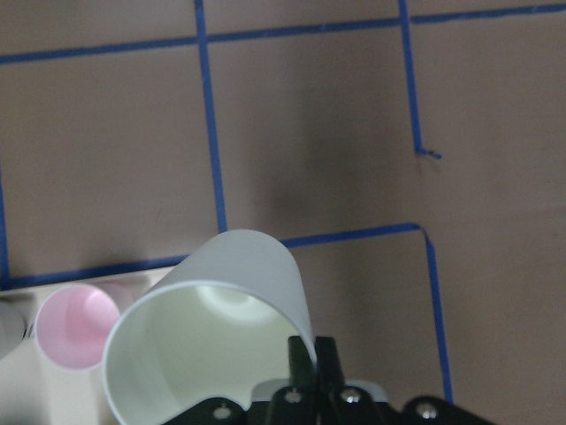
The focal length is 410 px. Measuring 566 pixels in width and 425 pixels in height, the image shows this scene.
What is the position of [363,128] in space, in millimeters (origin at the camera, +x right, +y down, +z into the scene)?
(92, -101, 484)

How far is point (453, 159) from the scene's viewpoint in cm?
49.2

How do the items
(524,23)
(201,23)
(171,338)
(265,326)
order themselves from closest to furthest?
(171,338)
(265,326)
(201,23)
(524,23)

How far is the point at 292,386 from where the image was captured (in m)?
0.119

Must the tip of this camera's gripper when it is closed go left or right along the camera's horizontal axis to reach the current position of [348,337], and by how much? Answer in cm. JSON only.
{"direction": "right", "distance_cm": 6.0}

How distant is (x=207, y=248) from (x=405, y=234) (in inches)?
13.61

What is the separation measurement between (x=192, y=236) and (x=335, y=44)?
279 millimetres

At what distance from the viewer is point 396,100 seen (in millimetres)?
488

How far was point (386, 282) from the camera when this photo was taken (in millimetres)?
480

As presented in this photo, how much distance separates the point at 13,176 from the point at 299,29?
36.1 cm

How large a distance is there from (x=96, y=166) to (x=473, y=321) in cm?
47.0

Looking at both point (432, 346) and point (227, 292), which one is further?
point (432, 346)

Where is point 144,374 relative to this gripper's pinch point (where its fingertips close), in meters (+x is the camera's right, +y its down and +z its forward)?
(-0.067, 0.005, 0.000)

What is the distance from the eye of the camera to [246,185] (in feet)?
1.542

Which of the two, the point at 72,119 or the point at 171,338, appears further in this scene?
the point at 72,119

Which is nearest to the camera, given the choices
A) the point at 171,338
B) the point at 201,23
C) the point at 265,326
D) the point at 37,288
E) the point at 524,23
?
the point at 171,338

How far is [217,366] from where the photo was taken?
186mm

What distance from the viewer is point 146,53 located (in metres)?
0.465

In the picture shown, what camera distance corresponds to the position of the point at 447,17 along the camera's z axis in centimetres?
49.6

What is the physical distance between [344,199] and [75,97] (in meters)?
0.324

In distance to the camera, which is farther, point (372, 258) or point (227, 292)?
point (372, 258)

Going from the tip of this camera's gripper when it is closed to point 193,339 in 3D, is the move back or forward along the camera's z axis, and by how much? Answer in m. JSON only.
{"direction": "forward", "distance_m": 0.030}

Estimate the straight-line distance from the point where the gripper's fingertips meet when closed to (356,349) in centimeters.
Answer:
33.6

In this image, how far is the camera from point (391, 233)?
0.482 m

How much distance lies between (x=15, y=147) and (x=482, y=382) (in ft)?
1.960

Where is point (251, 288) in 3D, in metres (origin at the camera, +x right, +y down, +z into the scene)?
(-0.011, 0.025, 0.137)

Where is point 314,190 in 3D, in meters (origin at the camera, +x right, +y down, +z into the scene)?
(0.034, -0.027, 0.476)
